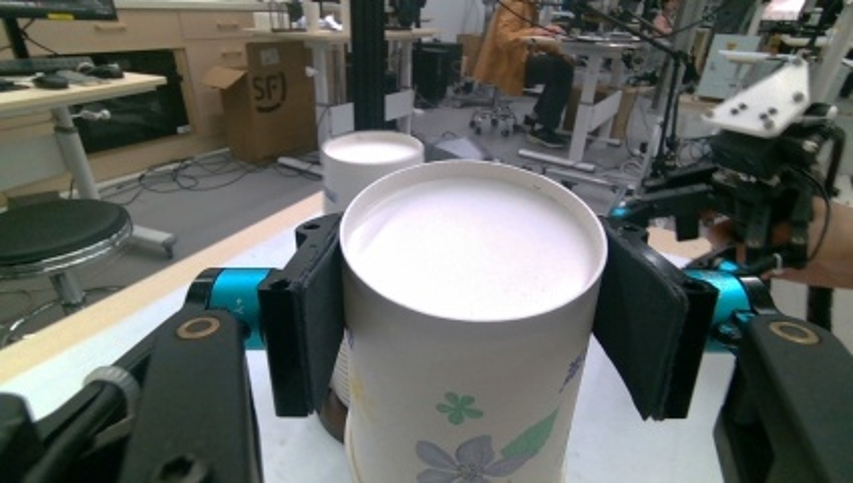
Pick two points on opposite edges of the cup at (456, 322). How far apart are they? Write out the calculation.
Actual span ≈ 5.0 cm
Endpoints: (347, 322), (592, 322)
Apparent span = 592 − 347 = 245 px
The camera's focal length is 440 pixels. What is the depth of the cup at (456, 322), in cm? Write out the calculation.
Depth = focal length × actual span ÷ apparent span = 440 × 5.0 ÷ 245 = 9.0 cm
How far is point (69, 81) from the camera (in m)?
1.251
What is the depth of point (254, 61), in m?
2.261
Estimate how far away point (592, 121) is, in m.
2.654
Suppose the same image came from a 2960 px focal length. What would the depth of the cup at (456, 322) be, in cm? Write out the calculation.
Depth = focal length × actual span ÷ apparent span = 2960 × 5.0 ÷ 245 = 60.4 cm
